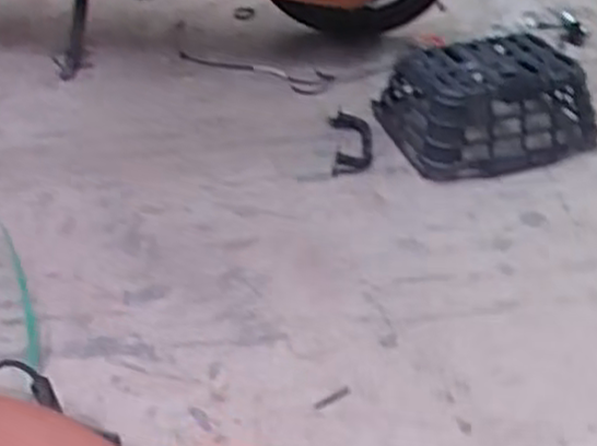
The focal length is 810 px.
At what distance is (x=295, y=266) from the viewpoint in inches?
43.30

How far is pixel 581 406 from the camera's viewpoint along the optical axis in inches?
37.06

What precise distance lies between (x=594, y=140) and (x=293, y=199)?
488mm

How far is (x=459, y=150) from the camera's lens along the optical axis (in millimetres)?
1202

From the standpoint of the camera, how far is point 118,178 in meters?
1.205

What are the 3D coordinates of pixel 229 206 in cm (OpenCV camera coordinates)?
(-10.2, -2.5, 119.0)

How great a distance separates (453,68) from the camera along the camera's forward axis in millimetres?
1269

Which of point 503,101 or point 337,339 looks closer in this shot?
point 337,339

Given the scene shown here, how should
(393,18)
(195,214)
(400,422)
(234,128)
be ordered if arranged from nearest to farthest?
(400,422)
(195,214)
(234,128)
(393,18)

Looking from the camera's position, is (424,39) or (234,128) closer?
(234,128)

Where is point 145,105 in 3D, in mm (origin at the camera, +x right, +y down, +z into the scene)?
(-252, -194, 1339)

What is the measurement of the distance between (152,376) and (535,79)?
2.318 ft

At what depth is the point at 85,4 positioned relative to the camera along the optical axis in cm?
145.8

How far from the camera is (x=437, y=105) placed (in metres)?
1.221

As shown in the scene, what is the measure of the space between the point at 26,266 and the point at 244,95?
0.493 meters

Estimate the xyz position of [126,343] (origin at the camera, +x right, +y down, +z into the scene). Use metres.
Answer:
(-0.215, 0.151, 1.008)

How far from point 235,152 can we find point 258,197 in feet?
0.346

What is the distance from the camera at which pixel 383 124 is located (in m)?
1.279

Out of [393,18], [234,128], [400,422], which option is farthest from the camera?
[393,18]

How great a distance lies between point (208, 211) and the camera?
1.180m

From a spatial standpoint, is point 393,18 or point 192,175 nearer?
point 192,175

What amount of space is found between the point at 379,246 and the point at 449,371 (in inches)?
8.50

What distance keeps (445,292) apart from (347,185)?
0.793 ft
